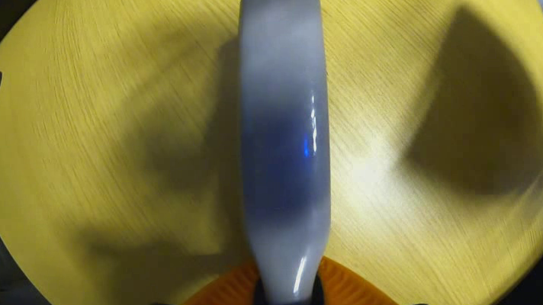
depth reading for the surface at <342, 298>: 3.2 inches
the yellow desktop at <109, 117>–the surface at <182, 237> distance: 4.2 inches
